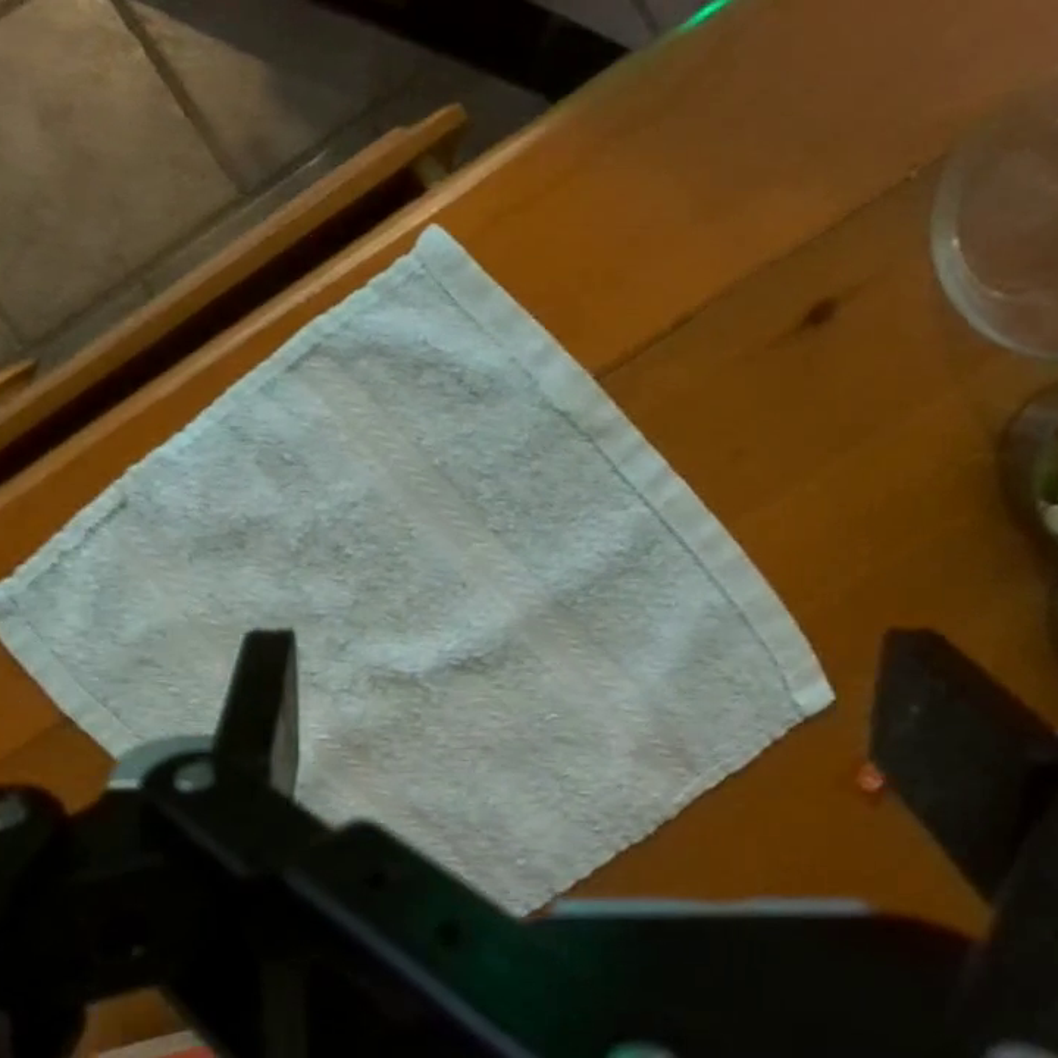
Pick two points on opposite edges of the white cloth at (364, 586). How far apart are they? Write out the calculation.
Actual span: about 23.2 cm
Opposite edges: (215, 404), (595, 868)
Span in the image = sqrt((595 - 215)^2 + (868 - 404)^2) = 600 px
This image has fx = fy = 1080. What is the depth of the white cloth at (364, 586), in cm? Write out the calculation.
Depth = focal length * actual span / span in the image = 1080 * 23.2 / 600 = 41.8 cm
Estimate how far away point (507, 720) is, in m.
0.413
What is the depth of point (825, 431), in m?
0.392
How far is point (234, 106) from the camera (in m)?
1.207
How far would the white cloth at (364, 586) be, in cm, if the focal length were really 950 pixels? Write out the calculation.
Depth = focal length * actual span / span in the image = 950 * 23.2 / 600 = 36.7 cm
